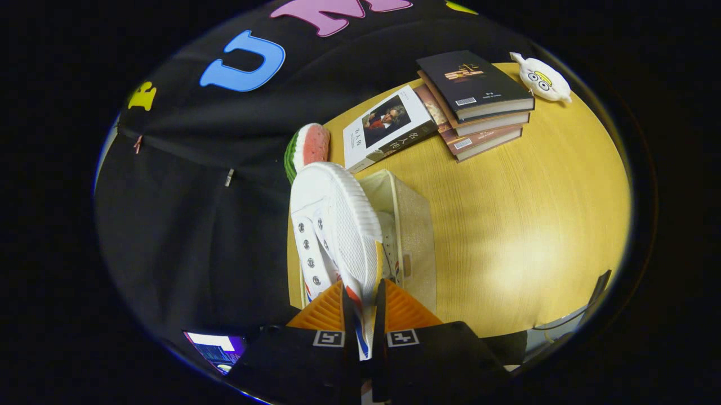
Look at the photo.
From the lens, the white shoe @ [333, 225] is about thirteen centimetres away.
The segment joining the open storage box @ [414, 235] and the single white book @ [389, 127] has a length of thirty-one centimetres.
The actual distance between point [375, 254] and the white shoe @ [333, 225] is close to four centimetres.
